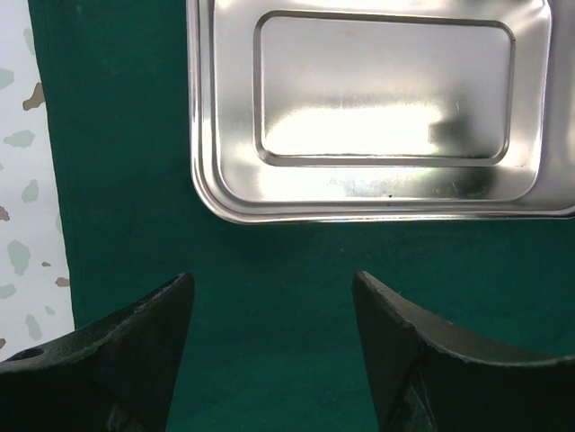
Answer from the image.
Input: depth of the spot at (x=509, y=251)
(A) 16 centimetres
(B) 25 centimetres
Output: B
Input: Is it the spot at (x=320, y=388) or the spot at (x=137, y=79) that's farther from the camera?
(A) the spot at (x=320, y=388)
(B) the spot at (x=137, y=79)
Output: A
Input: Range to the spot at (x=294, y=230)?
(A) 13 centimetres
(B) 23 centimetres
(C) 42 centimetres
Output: B
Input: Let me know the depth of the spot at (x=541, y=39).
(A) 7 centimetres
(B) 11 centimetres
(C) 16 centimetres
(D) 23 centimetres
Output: D
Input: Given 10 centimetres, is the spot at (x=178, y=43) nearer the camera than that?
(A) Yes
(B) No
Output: B
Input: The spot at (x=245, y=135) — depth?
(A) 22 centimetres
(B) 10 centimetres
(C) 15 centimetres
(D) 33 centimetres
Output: A
